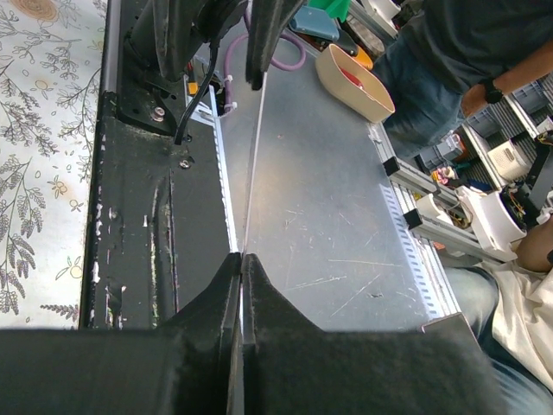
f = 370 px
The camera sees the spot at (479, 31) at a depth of 110.5 cm.
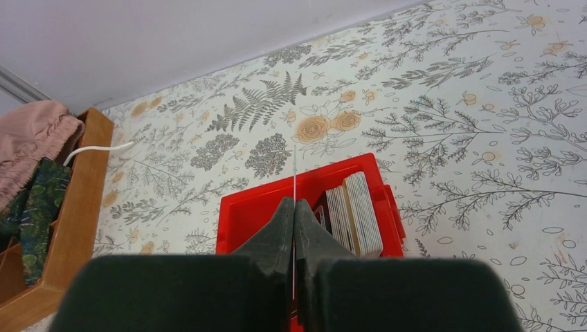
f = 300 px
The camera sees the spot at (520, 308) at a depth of 18.4 cm.
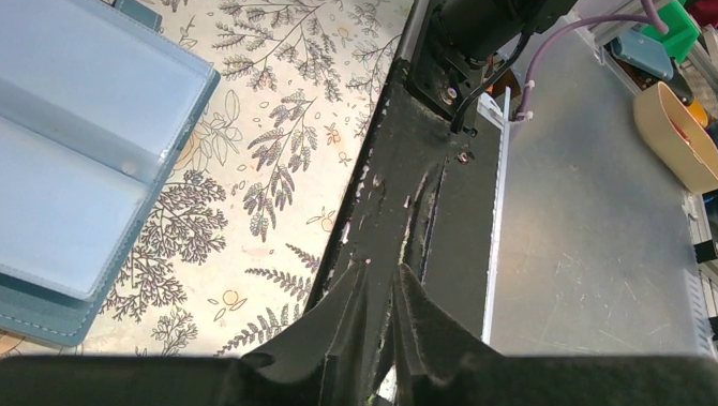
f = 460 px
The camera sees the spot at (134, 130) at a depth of 21.6 cm.
